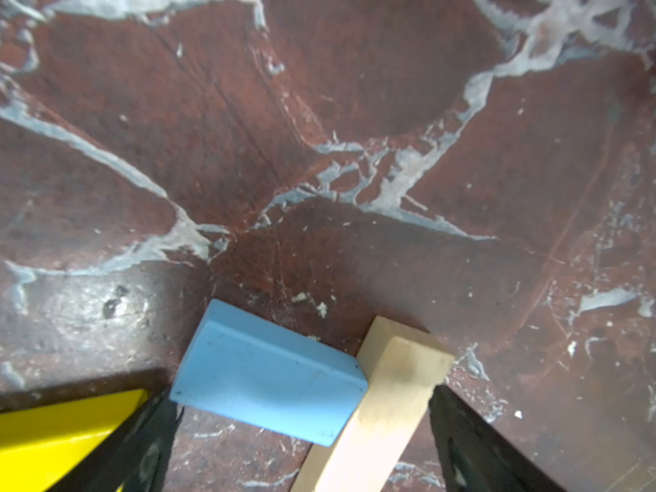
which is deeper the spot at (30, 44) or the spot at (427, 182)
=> spot at (427, 182)
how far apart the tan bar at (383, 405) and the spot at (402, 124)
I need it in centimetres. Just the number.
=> 9.3
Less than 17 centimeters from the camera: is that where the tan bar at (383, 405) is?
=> yes
